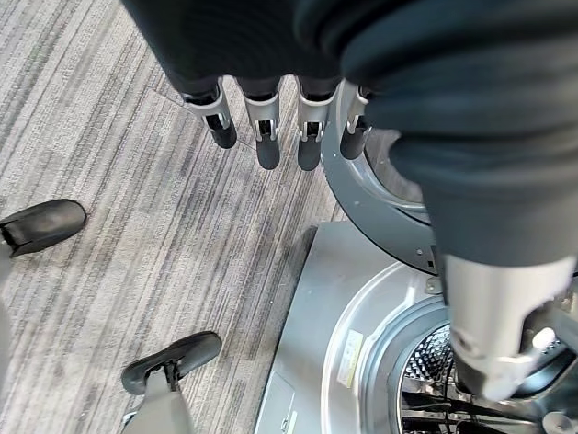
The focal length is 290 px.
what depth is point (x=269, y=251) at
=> 67.7 centimetres.
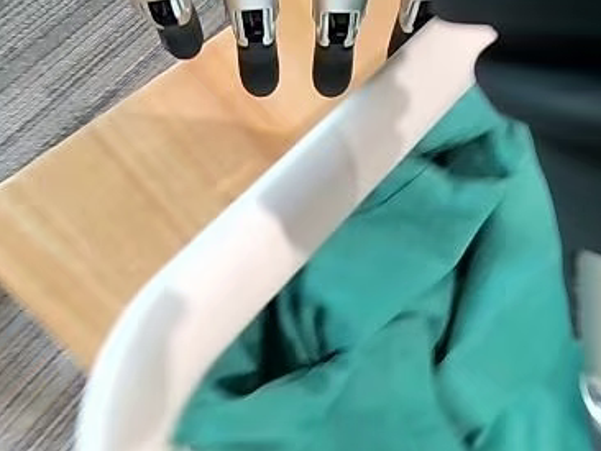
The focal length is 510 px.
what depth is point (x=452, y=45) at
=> 12.1 centimetres.
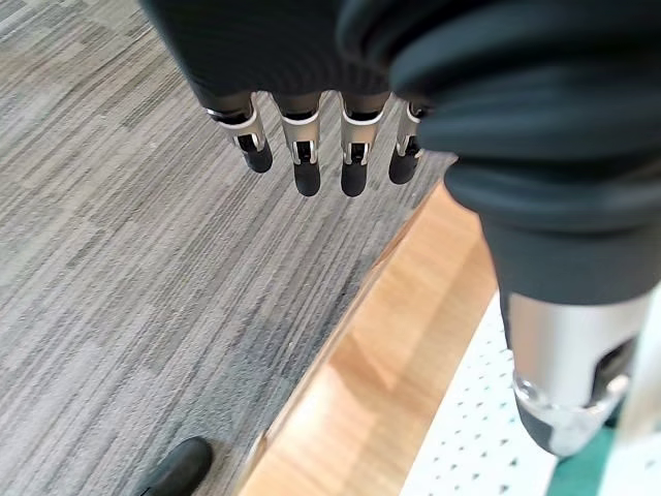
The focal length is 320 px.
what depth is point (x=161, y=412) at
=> 56.6 centimetres.
